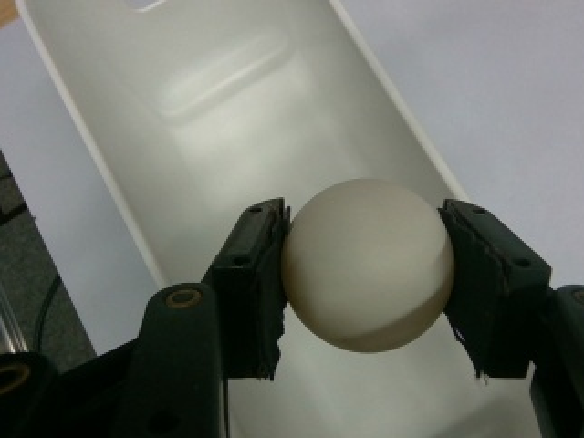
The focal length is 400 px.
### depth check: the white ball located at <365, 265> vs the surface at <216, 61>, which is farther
The surface at <216, 61> lies farther out.

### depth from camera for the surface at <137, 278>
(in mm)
233 mm or so.

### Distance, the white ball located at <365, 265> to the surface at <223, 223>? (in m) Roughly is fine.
Estimated: 0.15 m.

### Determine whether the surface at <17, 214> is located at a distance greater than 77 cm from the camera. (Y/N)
Y

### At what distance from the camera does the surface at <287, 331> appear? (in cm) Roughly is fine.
I'd estimate 21 cm.

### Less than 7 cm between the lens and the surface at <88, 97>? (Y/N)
N

